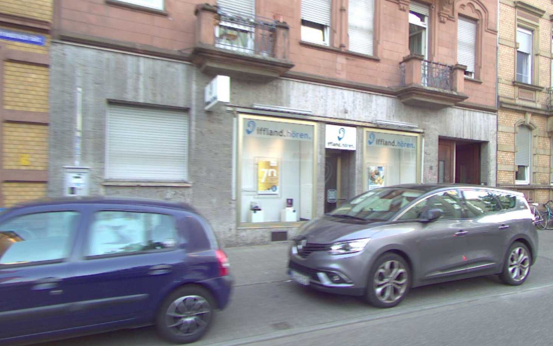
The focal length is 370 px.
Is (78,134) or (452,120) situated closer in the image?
(78,134)

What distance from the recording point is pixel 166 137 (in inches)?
334

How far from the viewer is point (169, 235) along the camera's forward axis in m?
3.95

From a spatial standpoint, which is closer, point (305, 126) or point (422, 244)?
point (422, 244)

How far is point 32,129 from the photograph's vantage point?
7.27 metres

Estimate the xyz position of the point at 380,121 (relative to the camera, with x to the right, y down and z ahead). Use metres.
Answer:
(2.97, -1.42, 10.55)

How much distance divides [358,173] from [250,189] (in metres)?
3.09

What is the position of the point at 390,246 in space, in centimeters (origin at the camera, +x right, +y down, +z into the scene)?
(154, 95, 495)

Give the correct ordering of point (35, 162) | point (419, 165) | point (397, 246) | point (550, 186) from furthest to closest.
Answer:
1. point (550, 186)
2. point (419, 165)
3. point (35, 162)
4. point (397, 246)

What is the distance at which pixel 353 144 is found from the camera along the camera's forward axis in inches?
409

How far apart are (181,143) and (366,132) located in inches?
217

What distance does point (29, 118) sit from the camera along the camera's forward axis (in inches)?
282

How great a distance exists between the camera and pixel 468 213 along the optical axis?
21.4 ft

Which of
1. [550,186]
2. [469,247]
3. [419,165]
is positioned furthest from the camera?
[550,186]

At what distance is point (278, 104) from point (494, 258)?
5.80m

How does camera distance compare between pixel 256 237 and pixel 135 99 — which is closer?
pixel 135 99

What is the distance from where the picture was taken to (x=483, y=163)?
12.9 meters

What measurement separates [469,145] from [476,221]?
8876 mm

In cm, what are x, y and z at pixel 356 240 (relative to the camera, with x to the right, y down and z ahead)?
(107, 85, 486)

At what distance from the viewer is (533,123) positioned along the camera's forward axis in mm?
14103

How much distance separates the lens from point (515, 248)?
6.12 metres

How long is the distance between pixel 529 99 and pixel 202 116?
1276 cm

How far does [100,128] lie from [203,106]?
2127 millimetres
